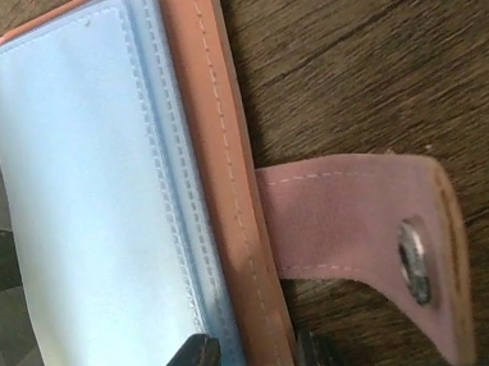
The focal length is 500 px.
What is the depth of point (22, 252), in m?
0.123
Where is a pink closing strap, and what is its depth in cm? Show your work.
Location: (336, 209)
Opposite edges: (278, 269), (467, 255)
Size in pixels = sqrt((467 - 278)^2 + (269 - 255)^2) = 190 px
Physical size: about 3.4 cm
Depth = focal length * physical size / size in pixels = 500 * 3.4 / 190 = 8.9 cm
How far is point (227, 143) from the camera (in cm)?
9.3
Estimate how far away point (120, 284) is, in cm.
10.7
